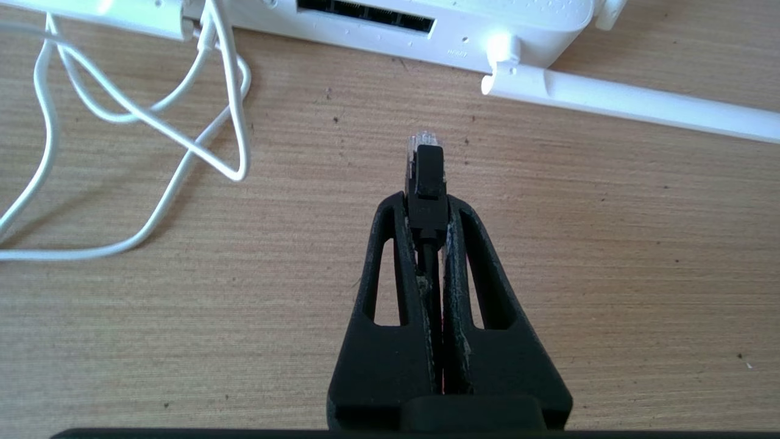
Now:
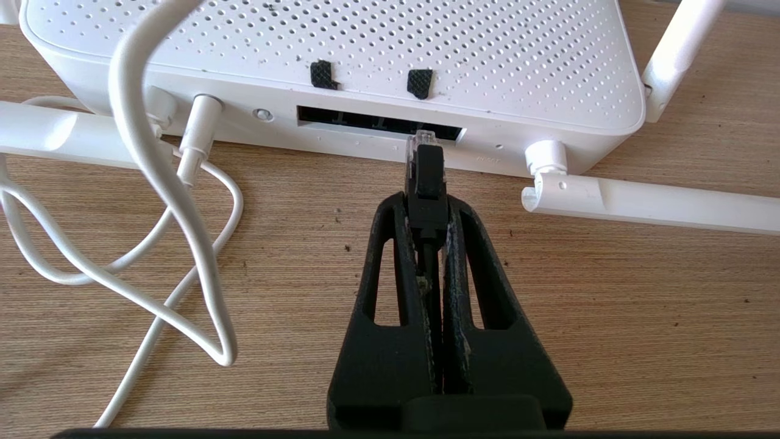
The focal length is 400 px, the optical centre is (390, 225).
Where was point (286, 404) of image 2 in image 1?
[283, 228]
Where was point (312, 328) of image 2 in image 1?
[305, 176]
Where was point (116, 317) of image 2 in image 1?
[153, 158]
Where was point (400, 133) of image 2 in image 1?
[383, 24]
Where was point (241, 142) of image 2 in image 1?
[249, 28]
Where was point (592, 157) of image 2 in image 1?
[546, 53]
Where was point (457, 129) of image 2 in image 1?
[430, 21]
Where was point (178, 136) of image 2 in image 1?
[195, 17]
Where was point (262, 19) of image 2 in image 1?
out of view
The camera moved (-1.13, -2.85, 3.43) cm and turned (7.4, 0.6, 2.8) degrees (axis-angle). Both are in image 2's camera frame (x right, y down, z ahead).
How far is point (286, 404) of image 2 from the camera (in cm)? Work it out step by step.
Same point in image 1: (283, 228)
Lens distortion: small
Without the rotation = (283, 228) rotated by (-7.4, -0.6, -2.8) degrees = (279, 285)
Parallax in y = 285 - 404 = -119 px
Pixels from centre = 285 - 225 = 60 px
Depth = (focal length × move down - pixels from centre × move ahead) / parallax = (400 × (-2.85) - 60 × 3.43) / (-119) = (-1140 - 205.8) / (-119) = -1345.8 / (-119) = 11.3 cm
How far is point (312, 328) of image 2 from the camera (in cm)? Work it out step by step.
Same point in image 1: (305, 176)
Lens distortion: small
Without the rotation = (305, 176) rotated by (-7.4, -0.6, -2.8) degrees = (300, 232)
Parallax in y = 232 - 328 = -96 px
Pixels from centre = 232 - 225 = 7 px
Depth = (focal length × move down - pixels from centre × move ahead) / parallax = (400 × (-2.85) - 7 × 3.43) / (-96) = (-1140 - 24.01) / (-96) = -1164.01 / (-96) = 12.1 cm
